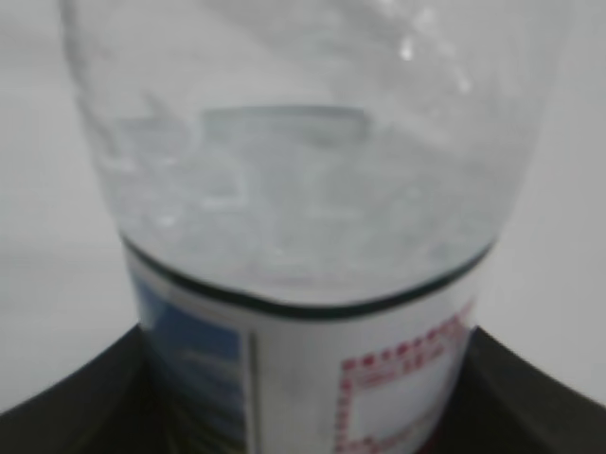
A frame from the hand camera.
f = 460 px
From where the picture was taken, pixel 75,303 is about 33.9 centimeters away.
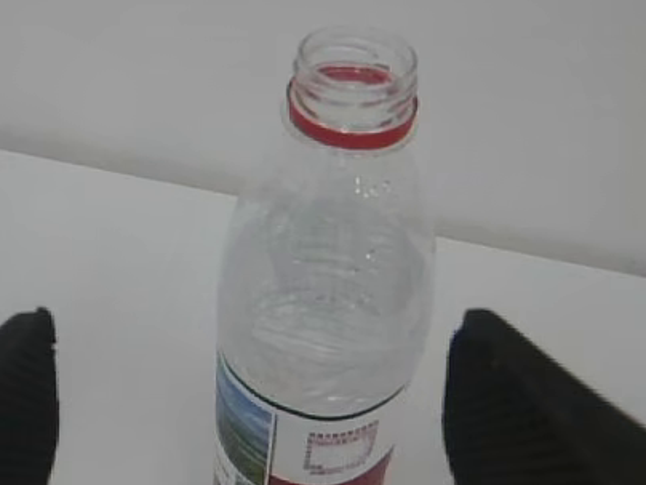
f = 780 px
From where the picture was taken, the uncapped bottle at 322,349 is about 21.8 centimeters away.
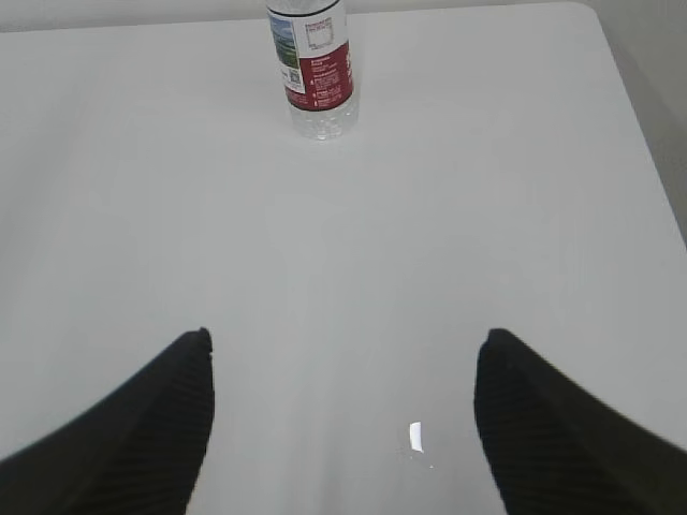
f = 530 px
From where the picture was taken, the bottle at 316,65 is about 43.4 centimeters away.
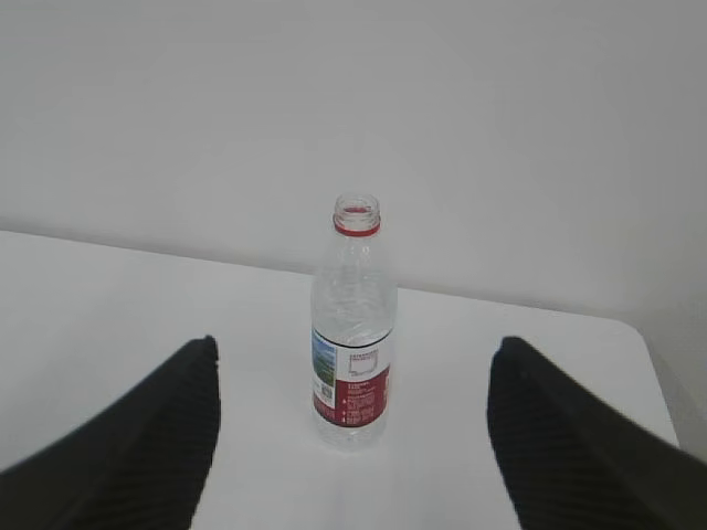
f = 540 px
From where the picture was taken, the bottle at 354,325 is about 37.8 centimeters away.
